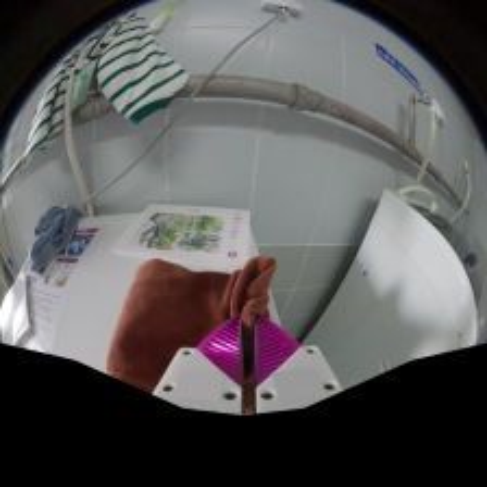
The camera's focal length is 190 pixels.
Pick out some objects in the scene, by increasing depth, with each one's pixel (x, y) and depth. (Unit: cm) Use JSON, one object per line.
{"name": "gray pipe", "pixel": [296, 96], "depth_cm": 24.4}
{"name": "white illustrated book", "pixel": [205, 238], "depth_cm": 32.0}

